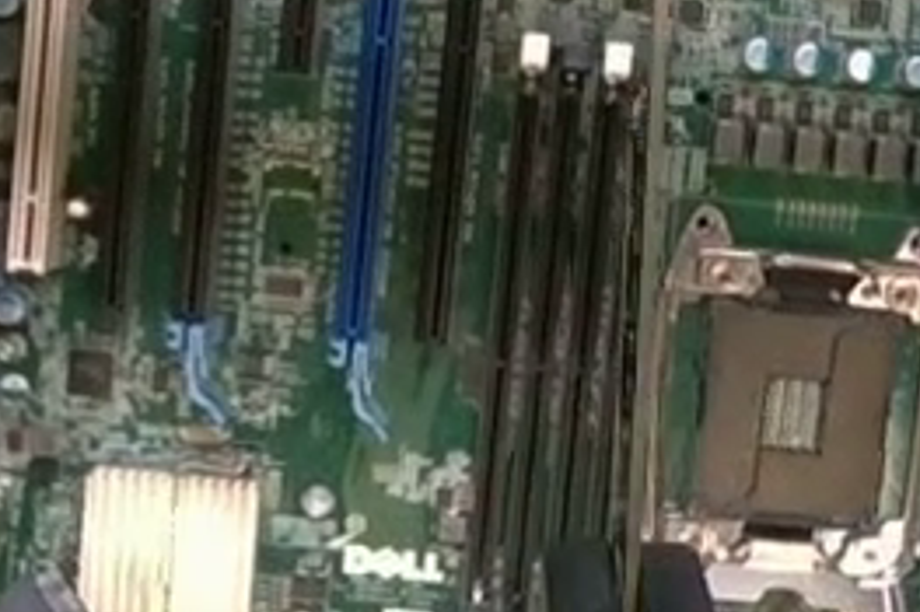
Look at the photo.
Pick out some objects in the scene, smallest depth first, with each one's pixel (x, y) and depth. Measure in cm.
black RAM slot: [494, 470]; 35.8 cm
black RAM slot: [592, 445]; 36.0 cm

